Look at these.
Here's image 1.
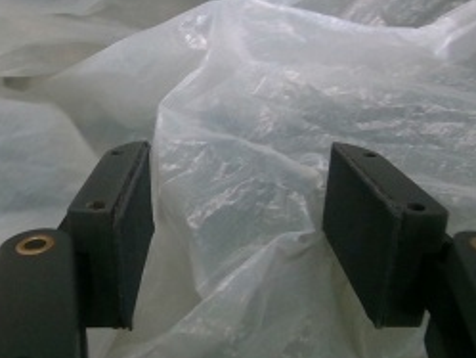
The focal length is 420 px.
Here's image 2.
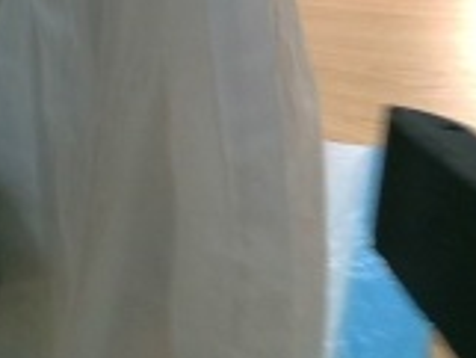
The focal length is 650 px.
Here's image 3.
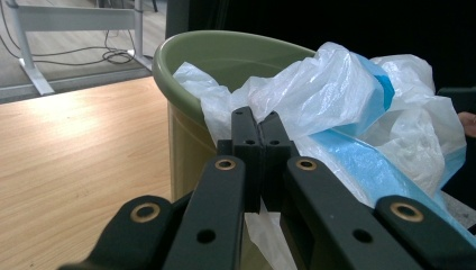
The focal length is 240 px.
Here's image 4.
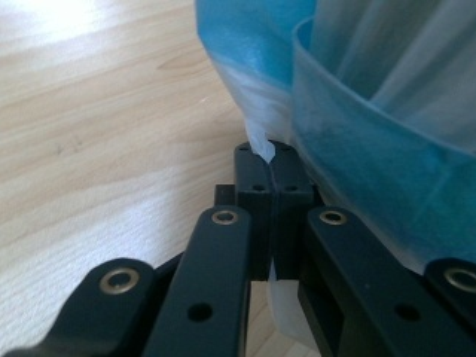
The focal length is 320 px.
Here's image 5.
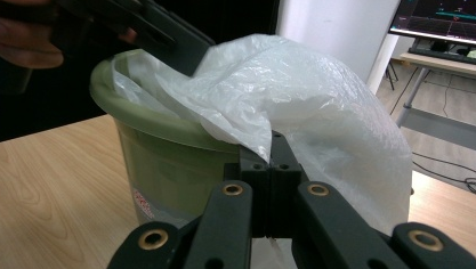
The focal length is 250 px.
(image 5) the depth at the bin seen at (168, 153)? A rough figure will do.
About 149mm from the camera.

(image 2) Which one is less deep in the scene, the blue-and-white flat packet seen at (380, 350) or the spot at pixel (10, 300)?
That would be the spot at pixel (10, 300).

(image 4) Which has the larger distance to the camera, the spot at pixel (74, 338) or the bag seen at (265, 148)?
The bag seen at (265, 148) is further.

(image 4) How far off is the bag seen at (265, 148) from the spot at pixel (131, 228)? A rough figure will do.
90mm or so.

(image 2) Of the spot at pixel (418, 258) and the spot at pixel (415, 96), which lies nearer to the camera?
The spot at pixel (418, 258) is closest.

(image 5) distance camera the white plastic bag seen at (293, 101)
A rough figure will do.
The white plastic bag seen at (293, 101) sits about 140mm away.

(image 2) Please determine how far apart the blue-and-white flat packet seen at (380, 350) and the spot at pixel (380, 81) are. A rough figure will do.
They're about 160mm apart.

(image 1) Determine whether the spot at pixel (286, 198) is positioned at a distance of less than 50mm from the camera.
No.

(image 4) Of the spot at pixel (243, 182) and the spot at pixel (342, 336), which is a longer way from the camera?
Looks like the spot at pixel (243, 182).

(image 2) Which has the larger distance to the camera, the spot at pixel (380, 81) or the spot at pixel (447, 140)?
The more distant is the spot at pixel (380, 81).

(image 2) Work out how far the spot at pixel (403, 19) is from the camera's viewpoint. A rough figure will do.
I'd estimate 381mm.

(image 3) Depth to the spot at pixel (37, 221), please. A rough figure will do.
It's about 256mm away.

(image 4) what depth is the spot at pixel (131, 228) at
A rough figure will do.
I'd say 167mm.

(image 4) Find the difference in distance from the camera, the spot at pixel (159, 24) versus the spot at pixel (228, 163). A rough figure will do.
Roughly 39mm farther from the camera.

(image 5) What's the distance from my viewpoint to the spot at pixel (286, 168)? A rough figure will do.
Maybe 83mm.

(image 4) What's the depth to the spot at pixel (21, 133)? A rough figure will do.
Around 176mm.

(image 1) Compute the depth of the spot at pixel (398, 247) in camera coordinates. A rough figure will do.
Its depth is about 81mm.

